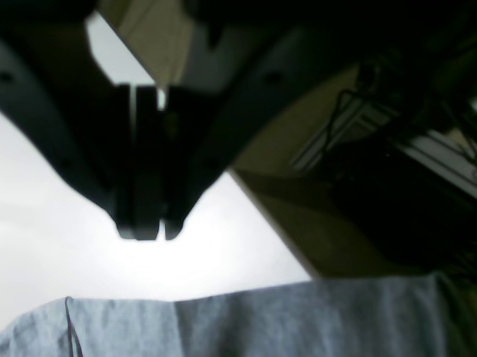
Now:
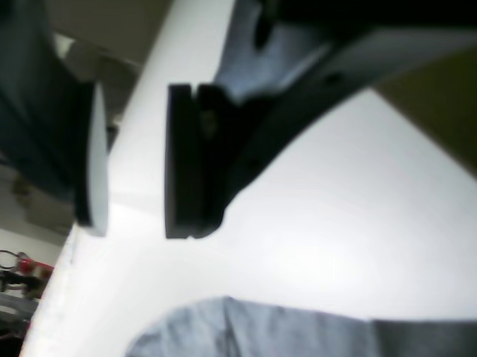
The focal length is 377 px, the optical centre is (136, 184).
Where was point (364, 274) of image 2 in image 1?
[170, 262]
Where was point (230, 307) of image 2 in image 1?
[71, 307]
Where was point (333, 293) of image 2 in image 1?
[150, 281]
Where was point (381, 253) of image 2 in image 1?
[180, 242]
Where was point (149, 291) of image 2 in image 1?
out of view
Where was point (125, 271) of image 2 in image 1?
out of view
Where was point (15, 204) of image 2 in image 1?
out of view
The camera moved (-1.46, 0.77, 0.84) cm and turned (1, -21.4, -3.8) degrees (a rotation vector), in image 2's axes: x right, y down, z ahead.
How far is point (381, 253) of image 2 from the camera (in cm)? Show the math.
Match in image 1: (180, 242)
Lens distortion: too large to triangulate
Depth ≈ 16.5 cm
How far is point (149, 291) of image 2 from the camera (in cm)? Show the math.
Match in image 1: out of view, so can't triangulate
Depth ≈ 42.0 cm
